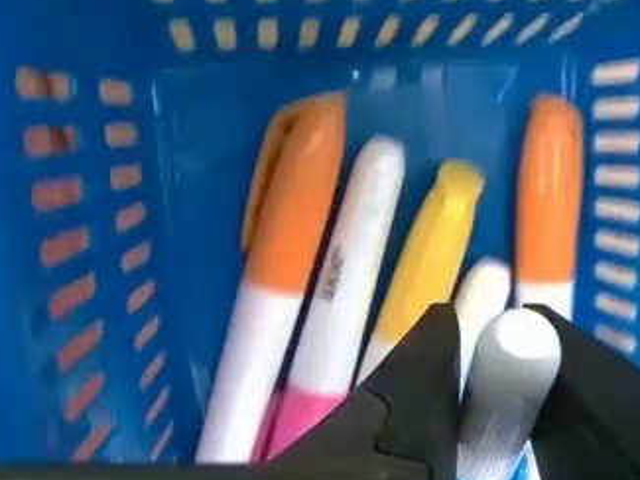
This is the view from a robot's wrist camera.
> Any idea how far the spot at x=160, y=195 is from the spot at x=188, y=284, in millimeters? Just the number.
18
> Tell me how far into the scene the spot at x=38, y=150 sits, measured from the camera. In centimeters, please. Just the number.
9
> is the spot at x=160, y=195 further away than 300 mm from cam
no
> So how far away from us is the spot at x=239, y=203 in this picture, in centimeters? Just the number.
13
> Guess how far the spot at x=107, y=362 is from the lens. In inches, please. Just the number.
4
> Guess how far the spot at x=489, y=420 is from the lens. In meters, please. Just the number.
0.08
